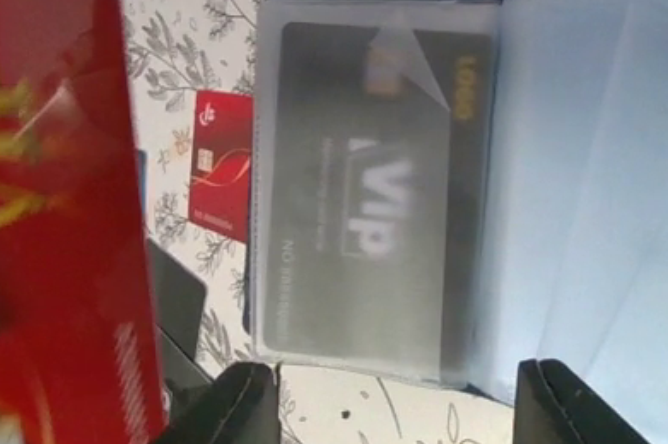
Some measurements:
the black card located at (380, 118) major axis length (centimeters): 8
the black card located at (380, 118) breadth (centimeters): 5
true distance the black card located at (380, 118) to the red VIP credit card located at (219, 198) (centimeters): 12
camera-to-red VIP credit card located at (219, 198) distance (centimeters): 28
